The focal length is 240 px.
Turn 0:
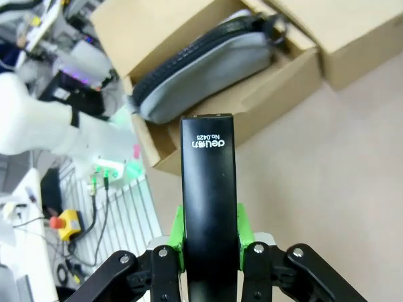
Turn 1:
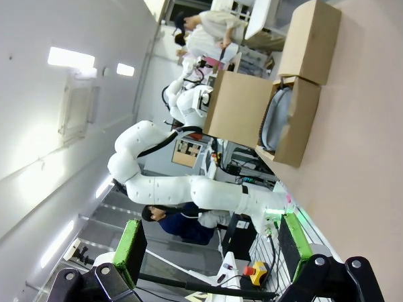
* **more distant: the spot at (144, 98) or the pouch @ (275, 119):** the spot at (144, 98)
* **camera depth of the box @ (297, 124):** 636 mm
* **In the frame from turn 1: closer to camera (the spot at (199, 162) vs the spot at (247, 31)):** the spot at (247, 31)
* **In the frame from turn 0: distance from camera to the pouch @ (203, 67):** 294 mm
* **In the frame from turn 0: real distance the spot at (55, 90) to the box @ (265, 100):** 1835 mm
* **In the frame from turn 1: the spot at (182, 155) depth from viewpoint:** 3527 mm
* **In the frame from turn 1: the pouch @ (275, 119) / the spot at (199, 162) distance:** 2830 mm
